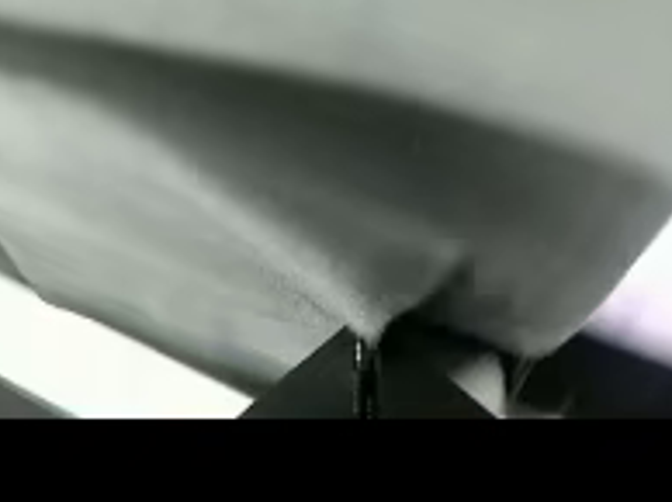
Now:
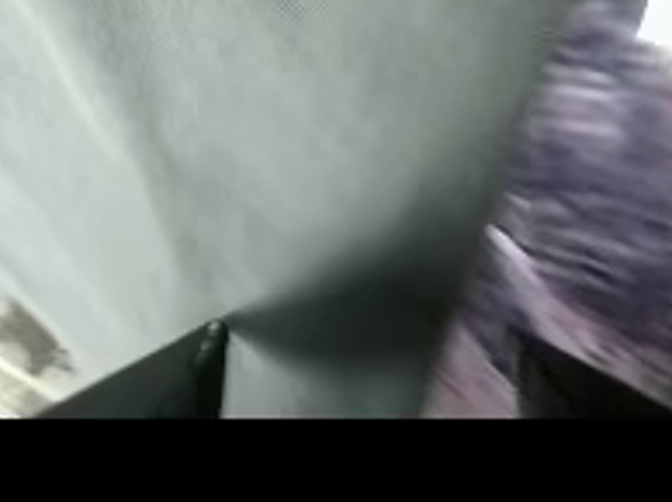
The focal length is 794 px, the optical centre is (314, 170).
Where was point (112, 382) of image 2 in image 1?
on the gripper
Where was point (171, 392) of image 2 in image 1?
on the gripper
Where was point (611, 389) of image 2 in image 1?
on the gripper
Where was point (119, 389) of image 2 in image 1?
on the gripper
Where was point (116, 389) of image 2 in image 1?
on the gripper
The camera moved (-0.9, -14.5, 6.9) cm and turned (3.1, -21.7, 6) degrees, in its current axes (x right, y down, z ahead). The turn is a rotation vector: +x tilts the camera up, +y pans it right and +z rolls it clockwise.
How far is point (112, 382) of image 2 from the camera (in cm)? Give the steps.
Match in image 1: it moves with the camera, so can't triangulate
Depth by eye ≈ 14.9 cm
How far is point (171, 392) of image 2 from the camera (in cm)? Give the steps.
Match in image 1: it moves with the camera, so can't triangulate
Depth by eye ≈ 15.5 cm
